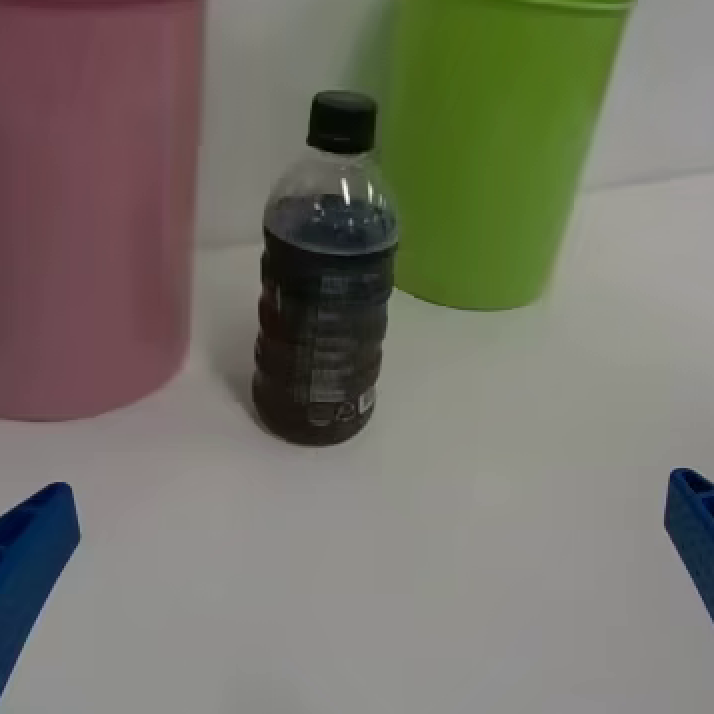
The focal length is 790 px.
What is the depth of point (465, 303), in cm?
57.6
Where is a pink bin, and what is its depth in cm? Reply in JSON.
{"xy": [47, 173], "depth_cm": 34.8}
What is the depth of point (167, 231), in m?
0.41
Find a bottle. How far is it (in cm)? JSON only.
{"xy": [327, 281], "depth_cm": 37.4}
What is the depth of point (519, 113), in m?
0.50
